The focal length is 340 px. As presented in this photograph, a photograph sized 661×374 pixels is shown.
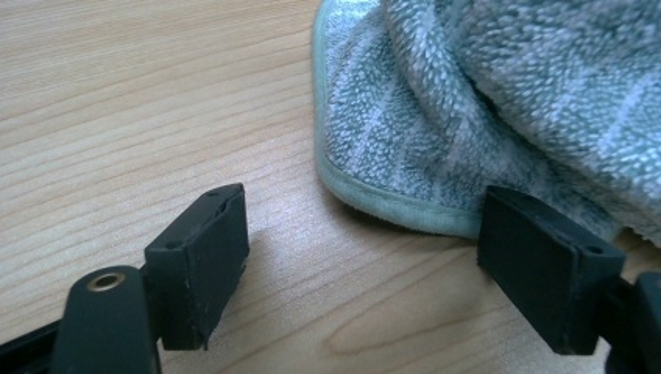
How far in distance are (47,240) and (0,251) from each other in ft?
0.043

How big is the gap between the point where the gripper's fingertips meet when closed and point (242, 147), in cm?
4.8

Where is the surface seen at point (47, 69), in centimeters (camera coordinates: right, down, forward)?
(-12.0, -5.0, 14.2)

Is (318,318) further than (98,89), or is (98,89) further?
(98,89)

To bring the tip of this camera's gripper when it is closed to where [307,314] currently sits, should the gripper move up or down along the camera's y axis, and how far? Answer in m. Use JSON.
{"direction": "down", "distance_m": 0.028}

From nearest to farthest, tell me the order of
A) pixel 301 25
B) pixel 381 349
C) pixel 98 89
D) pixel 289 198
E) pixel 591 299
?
pixel 591 299 → pixel 381 349 → pixel 289 198 → pixel 98 89 → pixel 301 25

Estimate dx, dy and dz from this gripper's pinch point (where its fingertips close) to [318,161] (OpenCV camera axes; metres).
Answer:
(-0.014, -0.016, 0.001)

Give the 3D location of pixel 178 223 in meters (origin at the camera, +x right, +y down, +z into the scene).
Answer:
(-0.033, 0.008, 0.072)

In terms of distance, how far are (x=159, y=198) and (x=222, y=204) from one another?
4.5 cm

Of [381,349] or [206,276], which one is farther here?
[381,349]

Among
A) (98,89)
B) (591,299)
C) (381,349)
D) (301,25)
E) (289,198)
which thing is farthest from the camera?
(301,25)

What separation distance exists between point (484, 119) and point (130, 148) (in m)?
0.118

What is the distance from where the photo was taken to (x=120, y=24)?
0.517 ft

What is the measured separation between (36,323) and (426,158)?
0.390 feet

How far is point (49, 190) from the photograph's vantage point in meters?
0.114

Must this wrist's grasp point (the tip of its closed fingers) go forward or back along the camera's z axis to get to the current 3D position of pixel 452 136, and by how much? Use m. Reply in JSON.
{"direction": "back", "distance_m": 0.023}

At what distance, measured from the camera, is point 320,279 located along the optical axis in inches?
3.93

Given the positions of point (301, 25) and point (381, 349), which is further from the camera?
point (301, 25)

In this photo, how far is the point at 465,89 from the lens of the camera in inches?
3.43

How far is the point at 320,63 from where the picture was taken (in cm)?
13.7

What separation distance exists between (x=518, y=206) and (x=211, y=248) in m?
0.069

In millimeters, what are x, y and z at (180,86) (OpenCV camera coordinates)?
(-62, -41, 138)

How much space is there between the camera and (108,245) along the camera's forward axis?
104 mm

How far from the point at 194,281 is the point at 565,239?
72mm

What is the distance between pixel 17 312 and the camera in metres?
0.095

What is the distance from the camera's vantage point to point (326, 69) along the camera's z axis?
5.22 inches

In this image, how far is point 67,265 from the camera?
10.1 centimetres
